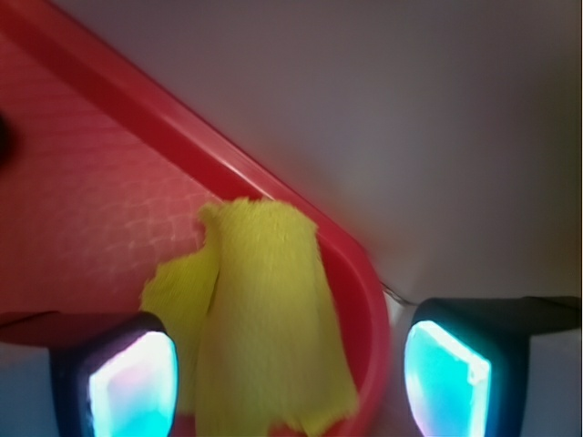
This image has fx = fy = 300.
(1) What's the range from the camera to the surface at (43, 39)?
A) 11 cm B) 5 cm C) 2 cm D) 25 cm
Solution: A
(2) i need the depth for the surface at (252, 165)
A) 14 cm B) 7 cm
Solution: A
(3) Depth to the surface at (68, 75), please.
A) 17 cm B) 12 cm C) 8 cm D) 25 cm
Solution: B
(4) Depth estimate for the surface at (60, 261), please.
A) 11 cm B) 8 cm
Solution: A
(5) I need to know if the surface at (168, 299) is closer than 20 cm to the camera.
A) Yes B) No
Solution: A
(6) What's the z-distance of the surface at (106, 286) from the camera?
A) 12 cm B) 17 cm
Solution: A
